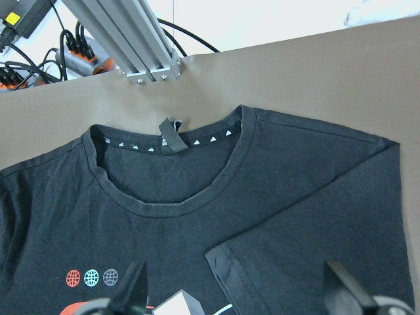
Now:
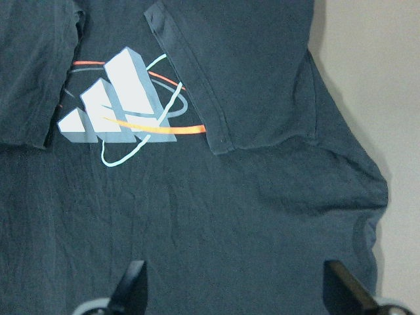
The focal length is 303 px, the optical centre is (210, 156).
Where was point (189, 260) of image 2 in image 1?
out of view
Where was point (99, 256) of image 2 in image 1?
out of view
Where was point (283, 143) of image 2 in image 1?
out of view
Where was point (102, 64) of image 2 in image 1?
[151, 309]
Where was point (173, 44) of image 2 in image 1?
[241, 293]
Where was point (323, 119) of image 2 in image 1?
out of view
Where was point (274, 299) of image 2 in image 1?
out of view
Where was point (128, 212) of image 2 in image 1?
out of view
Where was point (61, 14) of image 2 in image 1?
[100, 241]
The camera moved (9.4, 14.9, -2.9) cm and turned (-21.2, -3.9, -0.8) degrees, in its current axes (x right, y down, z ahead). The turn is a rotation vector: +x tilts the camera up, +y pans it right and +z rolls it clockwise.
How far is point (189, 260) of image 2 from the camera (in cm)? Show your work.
In image 1: out of view, so can't triangulate
Depth by eye ≈ 35.4 cm
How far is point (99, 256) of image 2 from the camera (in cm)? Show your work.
In image 1: out of view, so can't triangulate
Depth by eye ≈ 38.6 cm
